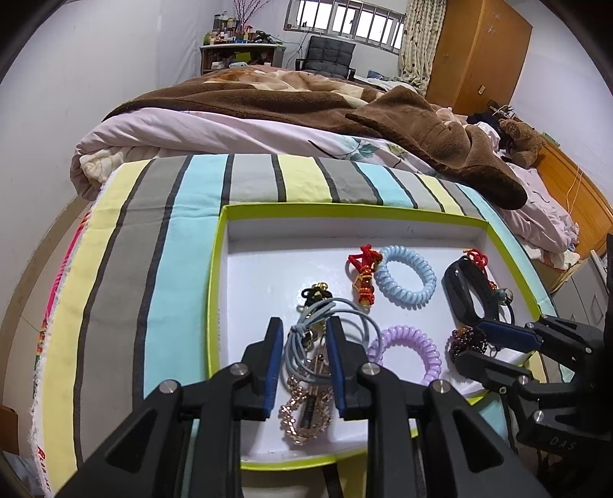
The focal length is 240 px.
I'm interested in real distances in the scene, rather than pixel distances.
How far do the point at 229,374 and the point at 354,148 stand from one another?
1.493 feet

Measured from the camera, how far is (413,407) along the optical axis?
63 millimetres

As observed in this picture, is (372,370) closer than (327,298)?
Yes

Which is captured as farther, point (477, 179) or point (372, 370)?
point (477, 179)

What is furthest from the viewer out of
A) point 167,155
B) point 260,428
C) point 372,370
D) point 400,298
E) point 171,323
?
point 167,155

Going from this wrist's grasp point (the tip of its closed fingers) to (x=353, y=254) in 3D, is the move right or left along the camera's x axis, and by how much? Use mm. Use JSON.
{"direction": "right", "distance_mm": 40}

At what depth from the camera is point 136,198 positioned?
182mm

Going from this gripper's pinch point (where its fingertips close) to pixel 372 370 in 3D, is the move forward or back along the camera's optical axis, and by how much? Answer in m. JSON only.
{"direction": "back", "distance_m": 0.054}

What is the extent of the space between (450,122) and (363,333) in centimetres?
69.9

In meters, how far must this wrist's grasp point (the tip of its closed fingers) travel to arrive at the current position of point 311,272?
0.04

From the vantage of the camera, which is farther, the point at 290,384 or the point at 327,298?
the point at 327,298

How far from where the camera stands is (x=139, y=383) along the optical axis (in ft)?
0.32

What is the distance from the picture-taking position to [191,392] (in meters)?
0.07

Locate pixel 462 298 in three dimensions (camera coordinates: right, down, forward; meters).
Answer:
(0.123, 0.027, 0.150)

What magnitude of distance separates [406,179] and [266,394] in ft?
1.01

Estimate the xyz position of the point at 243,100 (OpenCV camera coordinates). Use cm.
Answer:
(-14.9, -40.7, 47.4)

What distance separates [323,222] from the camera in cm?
17.4

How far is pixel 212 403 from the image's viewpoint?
0.06m

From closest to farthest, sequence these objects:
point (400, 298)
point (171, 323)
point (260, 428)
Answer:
point (260, 428)
point (171, 323)
point (400, 298)

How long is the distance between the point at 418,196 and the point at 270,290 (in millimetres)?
222

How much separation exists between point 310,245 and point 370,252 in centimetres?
4.6

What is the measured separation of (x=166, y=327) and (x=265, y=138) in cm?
38.9

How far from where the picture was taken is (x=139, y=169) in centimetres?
21.0

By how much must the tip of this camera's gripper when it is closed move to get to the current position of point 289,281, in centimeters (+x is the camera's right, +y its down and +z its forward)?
(-0.9, -2.3, 2.7)

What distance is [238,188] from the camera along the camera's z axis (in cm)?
20.7

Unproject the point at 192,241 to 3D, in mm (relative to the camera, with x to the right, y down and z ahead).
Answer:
(-84, -17, 165)

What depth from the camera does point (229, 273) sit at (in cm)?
15.4
